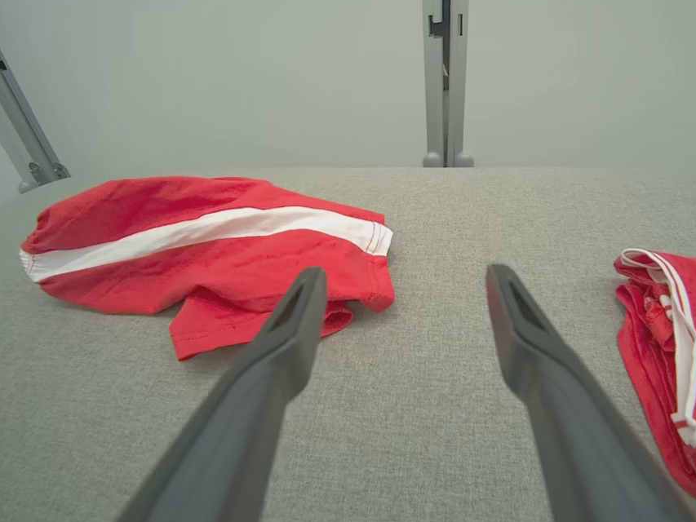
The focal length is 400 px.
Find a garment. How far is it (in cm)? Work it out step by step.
Location: (157, 241)
Opposite edges: (26, 272), (387, 262)
Apparent size = sqrt((387 - 26)^2 + (272 - 262)^2) = 361 px
Actual size: about 29.5 cm
Distance = focal length * actual size / apparent size = 400 * 29.5 / 361 = 32.7 cm
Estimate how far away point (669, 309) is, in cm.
24.7
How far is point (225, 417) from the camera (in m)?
0.07
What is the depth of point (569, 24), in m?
0.71
